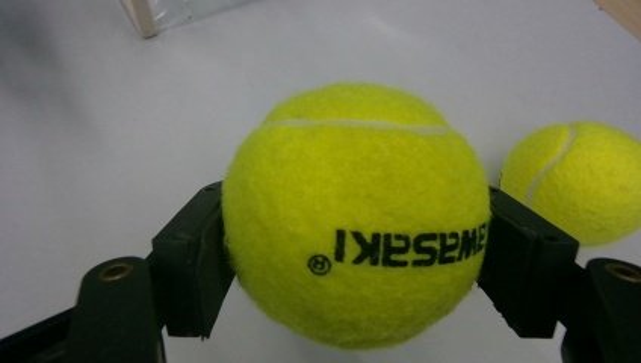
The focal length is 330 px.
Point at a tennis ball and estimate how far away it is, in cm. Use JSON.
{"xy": [357, 198], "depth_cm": 6.1}
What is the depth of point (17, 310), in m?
0.158
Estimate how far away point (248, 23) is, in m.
0.237
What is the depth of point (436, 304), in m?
0.064
